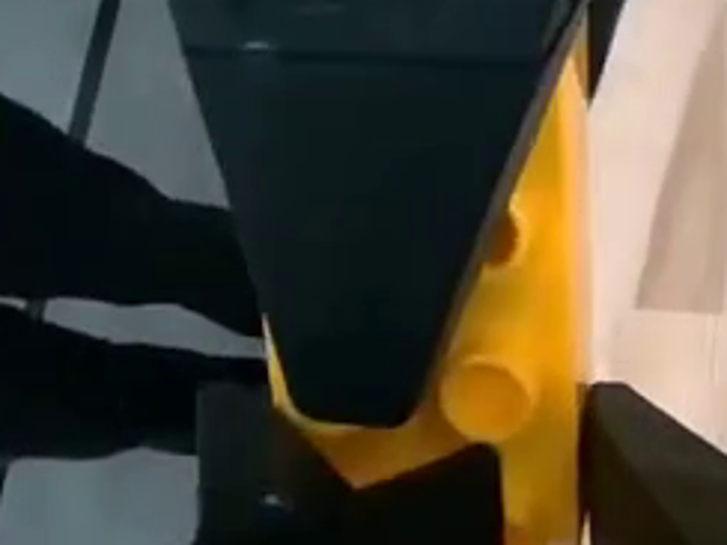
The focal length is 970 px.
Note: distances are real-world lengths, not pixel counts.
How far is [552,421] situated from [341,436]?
0.068ft

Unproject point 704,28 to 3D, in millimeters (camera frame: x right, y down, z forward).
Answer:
(120, -86, 327)

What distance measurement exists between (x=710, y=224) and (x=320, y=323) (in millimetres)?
254

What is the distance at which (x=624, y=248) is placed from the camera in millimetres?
327

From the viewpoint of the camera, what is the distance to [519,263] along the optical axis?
3.57 inches

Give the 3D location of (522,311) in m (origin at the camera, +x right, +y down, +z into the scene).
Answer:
(0.015, 0.004, 0.092)

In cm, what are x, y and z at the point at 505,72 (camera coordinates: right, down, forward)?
(1.0, -1.4, 6.9)

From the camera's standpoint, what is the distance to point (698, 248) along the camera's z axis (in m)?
0.309

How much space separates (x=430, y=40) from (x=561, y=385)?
4.0cm

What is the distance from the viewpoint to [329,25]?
7.0 centimetres

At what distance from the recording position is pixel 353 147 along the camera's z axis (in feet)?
0.247

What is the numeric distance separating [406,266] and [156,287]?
969mm

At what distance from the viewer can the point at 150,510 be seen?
168.2 cm

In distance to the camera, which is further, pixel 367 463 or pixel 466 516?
pixel 367 463

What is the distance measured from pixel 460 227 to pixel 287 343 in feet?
0.066

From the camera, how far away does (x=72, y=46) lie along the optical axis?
2159mm

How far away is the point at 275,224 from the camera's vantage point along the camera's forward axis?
81 mm

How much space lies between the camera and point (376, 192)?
7.7 cm

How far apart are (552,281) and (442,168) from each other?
0.023m
